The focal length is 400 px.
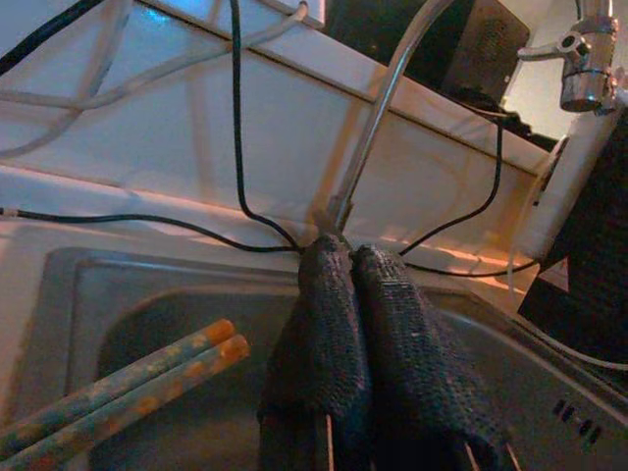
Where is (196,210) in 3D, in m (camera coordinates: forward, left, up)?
(0.427, 0.131, 0.031)

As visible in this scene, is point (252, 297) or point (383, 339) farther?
point (252, 297)

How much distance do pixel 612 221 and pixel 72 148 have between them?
594mm

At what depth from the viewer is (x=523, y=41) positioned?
0.566m

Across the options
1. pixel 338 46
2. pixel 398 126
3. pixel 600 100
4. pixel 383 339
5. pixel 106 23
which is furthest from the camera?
pixel 398 126

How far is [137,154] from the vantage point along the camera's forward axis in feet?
1.247

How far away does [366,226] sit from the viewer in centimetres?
56.0

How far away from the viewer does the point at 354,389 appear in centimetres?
5.8

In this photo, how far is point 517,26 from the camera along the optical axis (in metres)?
0.550

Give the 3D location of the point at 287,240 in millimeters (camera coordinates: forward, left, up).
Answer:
(477, 37, -2)

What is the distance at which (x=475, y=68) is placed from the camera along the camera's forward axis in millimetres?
545

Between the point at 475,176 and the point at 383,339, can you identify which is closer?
the point at 383,339

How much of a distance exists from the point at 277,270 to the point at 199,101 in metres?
0.186

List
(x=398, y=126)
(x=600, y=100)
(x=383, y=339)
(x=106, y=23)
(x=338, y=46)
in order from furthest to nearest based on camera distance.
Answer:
(x=398, y=126) > (x=338, y=46) > (x=106, y=23) > (x=600, y=100) > (x=383, y=339)

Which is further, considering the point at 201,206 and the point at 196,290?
the point at 201,206

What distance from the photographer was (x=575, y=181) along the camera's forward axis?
519mm

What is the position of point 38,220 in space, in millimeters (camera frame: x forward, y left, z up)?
(346, 246, 17)

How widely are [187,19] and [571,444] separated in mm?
565

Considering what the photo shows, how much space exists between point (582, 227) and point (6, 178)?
0.631 metres

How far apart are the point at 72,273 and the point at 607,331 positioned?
1.860ft

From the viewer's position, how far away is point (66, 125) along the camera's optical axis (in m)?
0.341

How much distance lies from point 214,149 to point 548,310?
0.477 metres

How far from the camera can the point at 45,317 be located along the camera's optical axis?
23.9 centimetres
